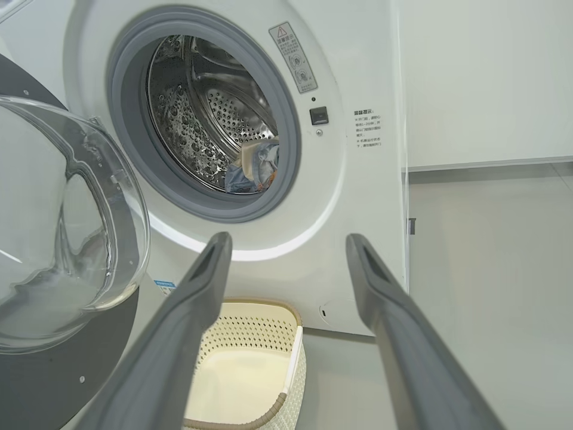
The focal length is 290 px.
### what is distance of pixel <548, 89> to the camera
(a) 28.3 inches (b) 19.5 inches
(a) 28.3 inches

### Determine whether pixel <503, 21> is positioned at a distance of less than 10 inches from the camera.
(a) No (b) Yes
(a) No

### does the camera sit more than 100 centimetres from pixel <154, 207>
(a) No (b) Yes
(a) No

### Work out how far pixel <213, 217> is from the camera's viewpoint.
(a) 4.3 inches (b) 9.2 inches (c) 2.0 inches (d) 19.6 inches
(d) 19.6 inches

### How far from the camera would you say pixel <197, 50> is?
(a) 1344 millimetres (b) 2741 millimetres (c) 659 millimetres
(c) 659 millimetres

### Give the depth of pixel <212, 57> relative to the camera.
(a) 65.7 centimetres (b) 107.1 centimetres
(a) 65.7 centimetres

